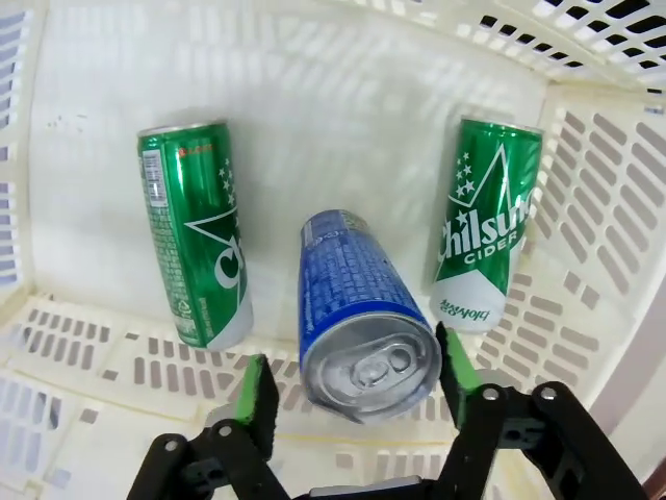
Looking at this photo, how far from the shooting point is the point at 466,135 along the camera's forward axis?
0.203 m

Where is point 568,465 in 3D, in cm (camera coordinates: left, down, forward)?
(-5.9, 5.1, 7.5)

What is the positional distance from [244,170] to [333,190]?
0.191 ft

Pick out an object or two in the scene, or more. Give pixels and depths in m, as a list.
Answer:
- blue can (355, 302): 0.128 m
- crate floor (312, 94): 0.210 m

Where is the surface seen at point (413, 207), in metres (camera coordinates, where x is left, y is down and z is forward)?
(-0.049, -0.040, 0.246)

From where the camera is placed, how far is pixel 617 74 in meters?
0.135

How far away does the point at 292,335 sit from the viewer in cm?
27.8

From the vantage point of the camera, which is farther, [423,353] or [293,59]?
[293,59]

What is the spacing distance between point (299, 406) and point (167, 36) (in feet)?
0.810

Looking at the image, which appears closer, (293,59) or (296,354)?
(293,59)

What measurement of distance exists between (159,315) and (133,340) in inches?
1.18

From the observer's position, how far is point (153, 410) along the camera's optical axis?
0.622 ft

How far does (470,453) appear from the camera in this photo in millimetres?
78

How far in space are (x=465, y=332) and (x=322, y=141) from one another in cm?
15.4

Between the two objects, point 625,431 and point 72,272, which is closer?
point 625,431

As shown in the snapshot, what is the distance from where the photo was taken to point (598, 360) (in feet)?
0.512

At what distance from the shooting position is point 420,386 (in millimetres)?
132

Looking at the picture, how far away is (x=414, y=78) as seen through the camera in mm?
211
